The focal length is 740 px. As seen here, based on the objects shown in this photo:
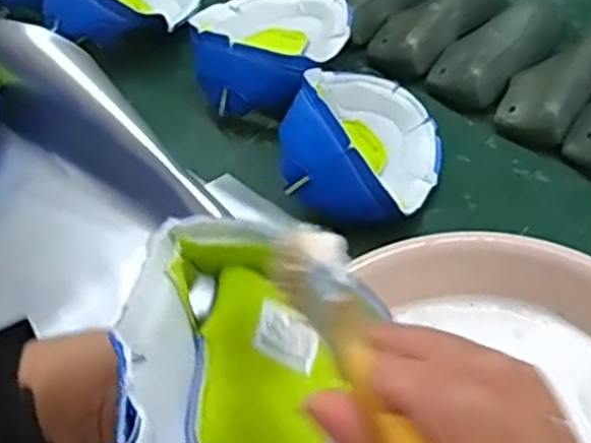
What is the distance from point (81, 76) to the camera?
2.569 ft

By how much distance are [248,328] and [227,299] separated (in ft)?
0.06

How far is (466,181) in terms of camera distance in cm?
76.3

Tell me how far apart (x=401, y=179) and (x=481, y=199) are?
0.09 m

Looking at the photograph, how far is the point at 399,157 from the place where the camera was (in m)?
0.79

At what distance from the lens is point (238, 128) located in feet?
2.76

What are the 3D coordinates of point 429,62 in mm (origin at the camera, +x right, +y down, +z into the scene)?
(162, -191, 864)

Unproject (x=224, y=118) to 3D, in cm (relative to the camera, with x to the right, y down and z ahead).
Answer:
(-7.6, -11.7, 84.1)

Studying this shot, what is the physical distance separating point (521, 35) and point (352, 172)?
31.2 centimetres

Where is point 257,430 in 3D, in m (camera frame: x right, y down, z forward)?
(-0.015, 0.090, 0.330)

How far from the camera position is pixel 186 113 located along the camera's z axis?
87.8 centimetres

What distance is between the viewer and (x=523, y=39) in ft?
2.72

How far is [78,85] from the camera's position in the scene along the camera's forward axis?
78.5cm

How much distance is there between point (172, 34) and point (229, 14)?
79 millimetres

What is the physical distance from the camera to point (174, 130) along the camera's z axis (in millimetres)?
867

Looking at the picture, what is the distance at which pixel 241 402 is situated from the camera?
0.33 meters
